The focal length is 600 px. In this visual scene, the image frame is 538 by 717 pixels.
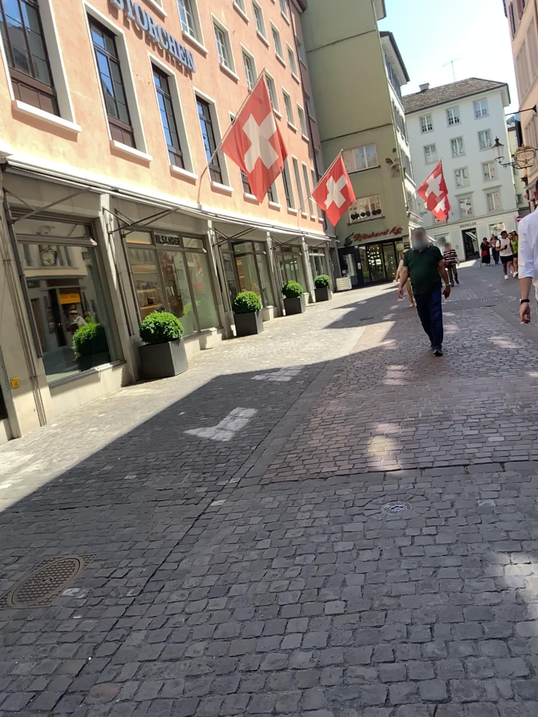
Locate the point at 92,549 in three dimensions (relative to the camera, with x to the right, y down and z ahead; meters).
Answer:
(-1.02, 1.11, 3.45)

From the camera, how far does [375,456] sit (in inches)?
164

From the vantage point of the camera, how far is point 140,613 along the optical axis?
2.67 m

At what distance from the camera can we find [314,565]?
2781 mm

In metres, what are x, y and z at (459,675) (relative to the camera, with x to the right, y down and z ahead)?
(0.60, 1.00, 1.89)

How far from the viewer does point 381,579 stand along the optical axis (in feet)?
8.31

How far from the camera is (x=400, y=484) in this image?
11.7ft

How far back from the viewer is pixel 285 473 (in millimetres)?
4172

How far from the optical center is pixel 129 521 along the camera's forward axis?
12.4 feet

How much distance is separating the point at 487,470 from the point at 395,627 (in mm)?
1595

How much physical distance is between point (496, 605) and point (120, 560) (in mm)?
1948

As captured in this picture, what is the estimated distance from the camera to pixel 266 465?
4.44m

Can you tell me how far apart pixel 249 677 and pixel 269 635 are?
0.24 meters

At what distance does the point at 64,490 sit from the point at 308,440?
76.3 inches

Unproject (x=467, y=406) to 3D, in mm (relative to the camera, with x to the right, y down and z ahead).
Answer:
(1605, 403, 4863)

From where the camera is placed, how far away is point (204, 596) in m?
2.70
